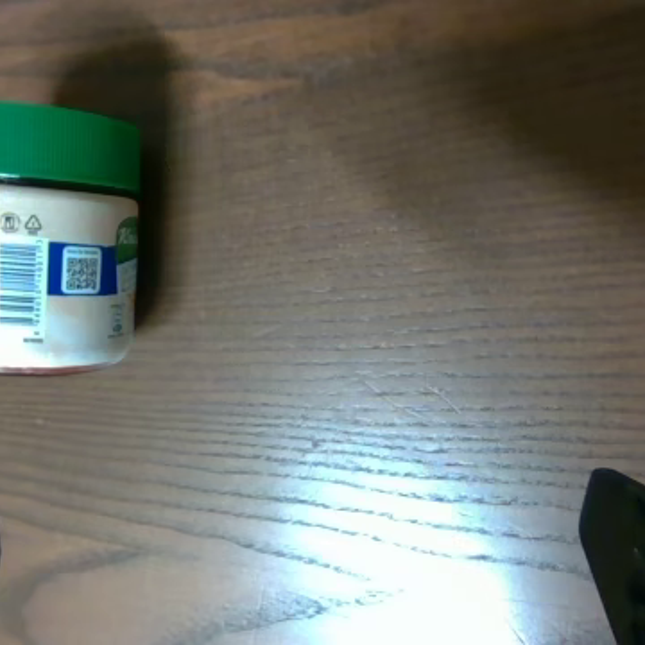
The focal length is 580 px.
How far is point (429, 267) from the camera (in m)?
0.19
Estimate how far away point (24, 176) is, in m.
0.17
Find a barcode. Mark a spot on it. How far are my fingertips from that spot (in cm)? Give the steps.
Where the fingertips would meet: at (272, 533), depth ~ 9.5 cm
Barcode: at (22, 253), depth ~ 17.6 cm
Ahead = object depth - fingertip depth = 17.6 - 9.5 = 8.1 cm
Right of the fingertips ~ -7.6 cm
Down from the fingertips ~ -5.5 cm
Total distance = sqrt(ahead**2 + right**2 + down**2) = sqrt(8.1**2 + (-7.6)**2 + (-5.5)**2) = 12.4 cm
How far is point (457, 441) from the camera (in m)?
0.20
